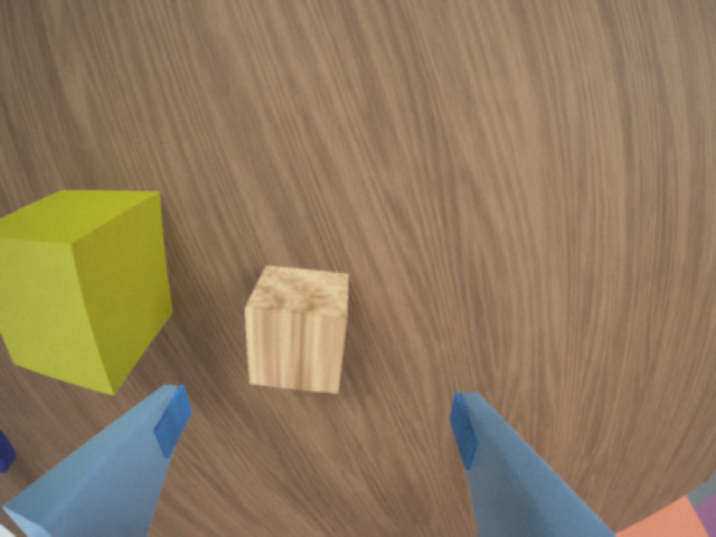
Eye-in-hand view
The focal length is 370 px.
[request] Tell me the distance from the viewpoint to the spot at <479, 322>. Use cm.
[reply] 13 centimetres
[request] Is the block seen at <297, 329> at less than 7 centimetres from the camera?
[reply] no
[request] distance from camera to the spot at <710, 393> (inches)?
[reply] 6 inches
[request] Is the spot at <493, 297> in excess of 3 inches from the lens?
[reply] yes
